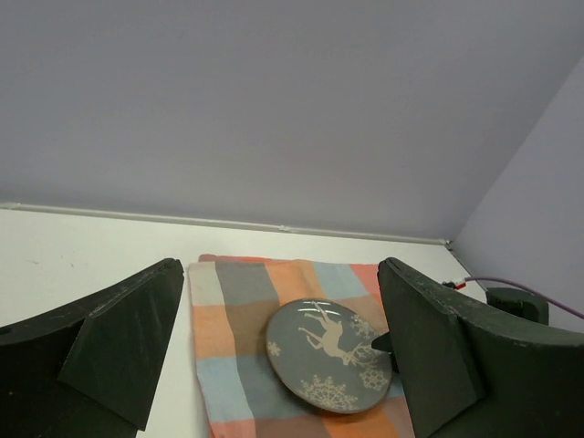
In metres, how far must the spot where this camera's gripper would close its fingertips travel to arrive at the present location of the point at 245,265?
0.556

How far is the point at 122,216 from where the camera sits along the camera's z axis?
71.1 cm

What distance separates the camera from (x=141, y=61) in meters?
0.569

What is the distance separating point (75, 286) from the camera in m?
0.543

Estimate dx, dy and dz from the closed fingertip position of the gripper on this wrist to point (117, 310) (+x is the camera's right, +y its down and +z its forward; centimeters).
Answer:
(-4.2, 0.7, -5.4)

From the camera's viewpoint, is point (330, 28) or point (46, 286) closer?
point (46, 286)

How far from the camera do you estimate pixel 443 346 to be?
0.290 feet

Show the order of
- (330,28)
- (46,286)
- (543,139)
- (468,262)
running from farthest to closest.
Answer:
1. (468,262)
2. (543,139)
3. (330,28)
4. (46,286)

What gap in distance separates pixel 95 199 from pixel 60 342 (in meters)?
0.715

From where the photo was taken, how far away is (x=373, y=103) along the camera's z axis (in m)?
0.725

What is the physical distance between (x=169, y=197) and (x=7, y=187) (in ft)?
0.911

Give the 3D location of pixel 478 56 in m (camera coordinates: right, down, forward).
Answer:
(0.374, -0.341, 0.717)

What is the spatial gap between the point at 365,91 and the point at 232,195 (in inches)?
13.69

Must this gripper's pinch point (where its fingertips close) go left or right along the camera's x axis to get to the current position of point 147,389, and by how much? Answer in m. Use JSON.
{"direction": "left", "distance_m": 0.042}

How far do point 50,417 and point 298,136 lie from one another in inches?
27.29

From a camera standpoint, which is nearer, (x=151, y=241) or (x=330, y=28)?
(x=330, y=28)

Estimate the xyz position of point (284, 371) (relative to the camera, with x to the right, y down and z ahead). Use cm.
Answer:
(-1.5, 21.6, 52.0)

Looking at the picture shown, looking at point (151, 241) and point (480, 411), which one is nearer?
point (480, 411)

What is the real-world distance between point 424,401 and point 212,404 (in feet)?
1.376

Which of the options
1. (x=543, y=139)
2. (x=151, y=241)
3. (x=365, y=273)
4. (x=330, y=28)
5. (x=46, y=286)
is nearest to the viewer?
(x=46, y=286)

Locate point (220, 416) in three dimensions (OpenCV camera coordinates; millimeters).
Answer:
(-93, 240, 442)

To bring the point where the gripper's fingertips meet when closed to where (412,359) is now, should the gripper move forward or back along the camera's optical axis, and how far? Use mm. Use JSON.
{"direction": "back", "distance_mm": 39}

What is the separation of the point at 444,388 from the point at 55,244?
677 millimetres

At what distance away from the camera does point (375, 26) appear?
627 mm

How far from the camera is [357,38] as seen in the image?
2.080ft

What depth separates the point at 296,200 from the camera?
82.9 centimetres

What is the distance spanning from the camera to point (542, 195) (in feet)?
2.776
